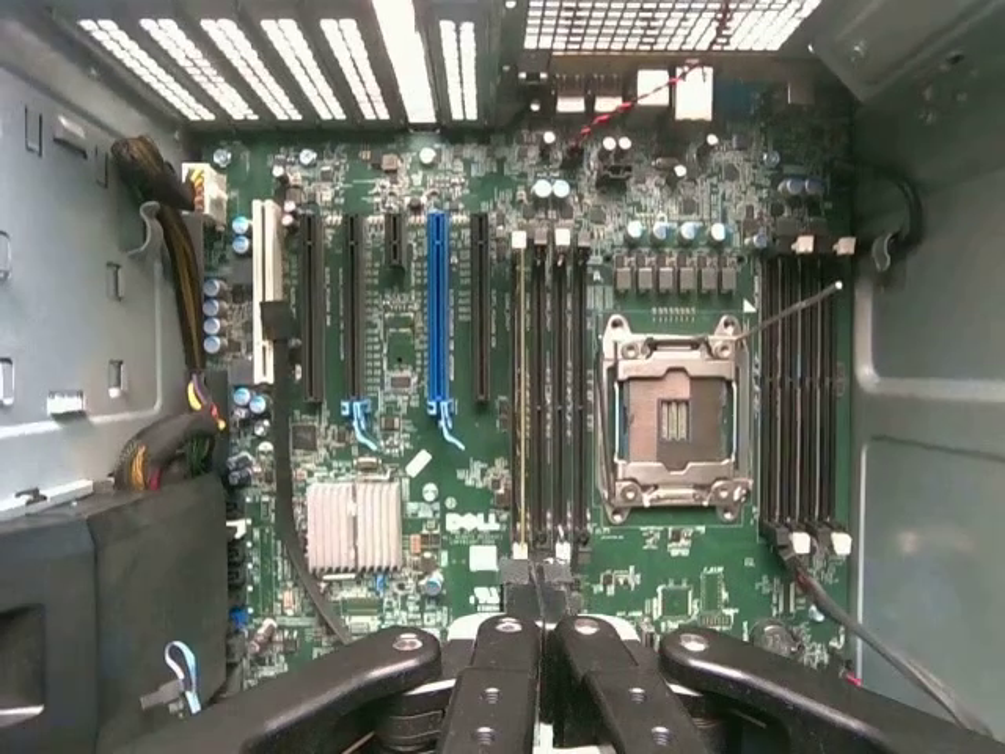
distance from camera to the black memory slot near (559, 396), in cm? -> 30.6
